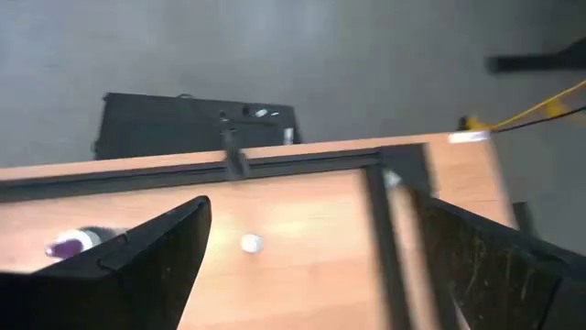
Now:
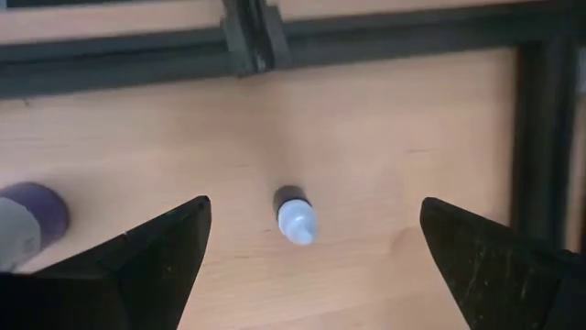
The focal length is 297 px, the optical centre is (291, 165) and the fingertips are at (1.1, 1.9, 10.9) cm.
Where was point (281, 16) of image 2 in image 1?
[248, 157]
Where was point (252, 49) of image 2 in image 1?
[234, 169]
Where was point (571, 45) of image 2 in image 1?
[379, 167]
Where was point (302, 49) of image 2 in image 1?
[256, 169]
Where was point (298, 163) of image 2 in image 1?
[257, 223]
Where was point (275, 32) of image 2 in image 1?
[244, 162]
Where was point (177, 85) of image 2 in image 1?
[202, 185]
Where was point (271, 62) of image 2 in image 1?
[242, 174]
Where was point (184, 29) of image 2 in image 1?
[208, 162]
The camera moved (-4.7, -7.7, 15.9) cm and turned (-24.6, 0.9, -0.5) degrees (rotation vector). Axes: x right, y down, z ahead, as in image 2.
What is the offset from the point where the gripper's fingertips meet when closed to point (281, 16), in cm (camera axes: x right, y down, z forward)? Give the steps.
Same point in image 1: (248, 157)
Lens distortion: small
Corrected for the turn = (248, 157) rotated by (24.6, -0.9, 0.5) degrees = (239, 19)
Shift in x = 239 - 281 = -42 px
Pixels from centre = 239 - 291 = -52 px
Depth = (focal length × move right - pixels from centre × move ahead) / shift = (297 × (-4.7) - (-52) × 15.9) / (-42) = (-1395.9 - (-826.8)) / (-42) = -569.1 / (-42) = 13.6 cm
Right of the camera = (x - centre x) × depth / focal length = (281 - 291) × 13.6 / 297 = -0.5 cm
Down from the camera = (y - centre y) × depth / focal length = (16 - 165) × 13.6 / 297 = -6.8 cm
Offset = (right, down, depth) - fingertips = (-0.5, -6.8, 13.6) - (1.1, 1.9, 10.9) = (-1.6, -8.7, 2.7) cm
Would closing now pinch that exact spot? no
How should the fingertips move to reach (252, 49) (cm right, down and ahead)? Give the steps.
Same point in image 1: (234, 169)
Lens distortion: small
Corrected for the turn = (234, 169) rotated by (24.6, -0.9, 0.5) degrees = (224, 33)
Shift in x = 224 - 252 = -28 px
Pixels from centre = 224 - 291 = -67 px
Depth = (focal length × move right - pixels from centre × move ahead) / shift = (297 × (-4.7) - (-67) × 15.9) / (-28) = (-1395.9 - (-1065.3)) / (-28) = -330.6 / (-28) = 11.8 cm
Right of the camera = (x - centre x) × depth / focal length = (252 - 291) × 11.8 / 297 = -1.5 cm
Down from the camera = (y - centre y) × depth / focal length = (49 - 165) × 11.8 / 297 = -4.6 cm
Offset = (right, down, depth) - fingertips = (-1.5, -4.6, 11.8) - (1.1, 1.9, 10.9) = (-2.6, -6.5, 0.9) cm
Would closing now pinch that exact spot? no
